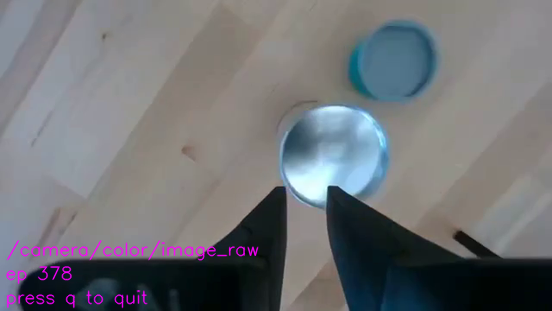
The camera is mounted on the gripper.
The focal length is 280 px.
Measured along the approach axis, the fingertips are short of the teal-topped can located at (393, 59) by 0.148 m.
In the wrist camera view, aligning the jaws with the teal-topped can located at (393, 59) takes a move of 0.087 m to the right and 0.049 m up.
